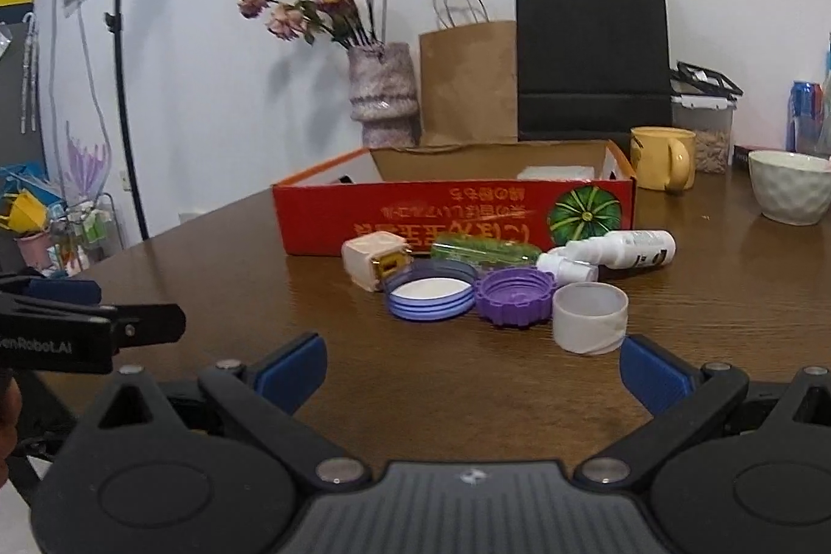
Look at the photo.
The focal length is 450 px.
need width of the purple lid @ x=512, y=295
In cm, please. Maybe 4.7 centimeters.
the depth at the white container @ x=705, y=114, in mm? It's roughly 635 millimeters from the lens.
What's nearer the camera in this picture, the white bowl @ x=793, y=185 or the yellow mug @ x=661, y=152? The white bowl is nearer.
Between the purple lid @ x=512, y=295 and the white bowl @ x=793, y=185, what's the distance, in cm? Approximately 33.9 centimeters.
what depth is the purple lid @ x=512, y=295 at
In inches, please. About 10.9 inches.
